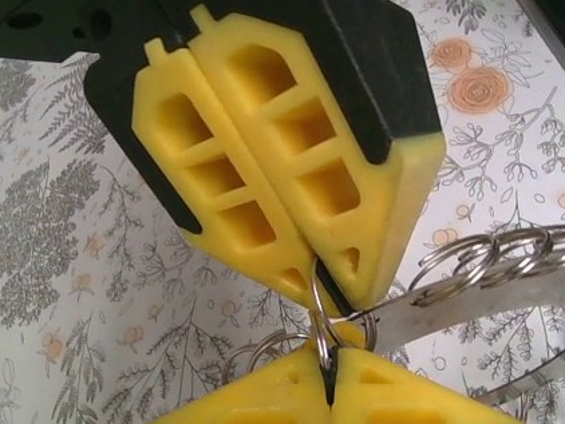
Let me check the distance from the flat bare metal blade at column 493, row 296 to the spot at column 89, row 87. The estimated distance from the spot at column 89, row 87 to the flat bare metal blade at column 493, row 296 is 9.4 cm.
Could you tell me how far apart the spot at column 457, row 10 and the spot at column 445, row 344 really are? distance from the spot at column 457, row 10 to the spot at column 445, row 344 is roughly 24.6 cm
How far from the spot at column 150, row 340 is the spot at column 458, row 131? The 3D distance between the spot at column 458, row 131 and the spot at column 150, row 340 comes to 23.2 cm.
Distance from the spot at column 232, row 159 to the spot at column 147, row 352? The direct distance between the spot at column 147, row 352 and the spot at column 232, row 159 works out to 26.3 cm.
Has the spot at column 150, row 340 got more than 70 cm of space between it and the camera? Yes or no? no
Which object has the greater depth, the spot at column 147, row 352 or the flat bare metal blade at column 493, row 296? Between the spot at column 147, row 352 and the flat bare metal blade at column 493, row 296, the more distant from the lens is the spot at column 147, row 352.
